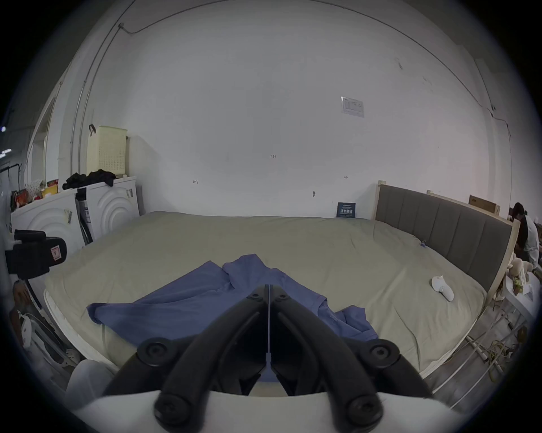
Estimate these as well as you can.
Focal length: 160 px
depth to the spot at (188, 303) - 14.1 inches
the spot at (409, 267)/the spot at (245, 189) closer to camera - the spot at (409, 267)
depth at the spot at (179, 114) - 41.8 inches
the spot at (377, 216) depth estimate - 46.4 inches
